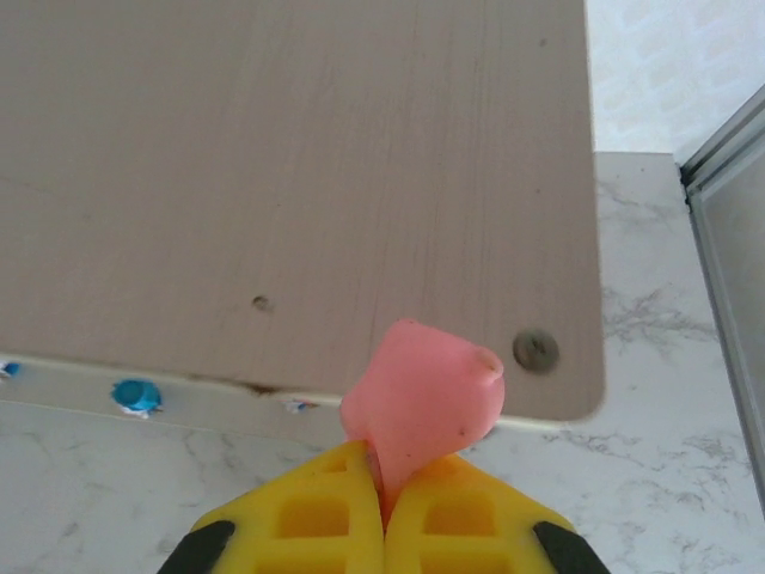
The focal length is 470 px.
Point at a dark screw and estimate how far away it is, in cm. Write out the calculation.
Position in the image: (536, 349)
Edges: (513, 351), (558, 351)
Size in the image = 558 - 513 = 45 px
Real size ≈ 1.3 cm
Distance = focal length * real size / size in the image = 470 * 1.3 / 45 = 13.6 cm
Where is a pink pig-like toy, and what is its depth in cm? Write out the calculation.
Position in the image: (424, 401)
Edges: (370, 361), (451, 452)
Size in the image = sqrt((451 - 370)^2 + (452 - 361)^2) = 122 px
Real size ≈ 2.3 cm
Distance = focal length * real size / size in the image = 470 * 2.3 / 122 = 8.9 cm
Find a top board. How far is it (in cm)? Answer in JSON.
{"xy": [299, 179], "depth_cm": 14.9}
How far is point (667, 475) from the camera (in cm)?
44.9
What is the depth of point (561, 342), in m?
0.13
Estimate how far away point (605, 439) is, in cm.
46.0
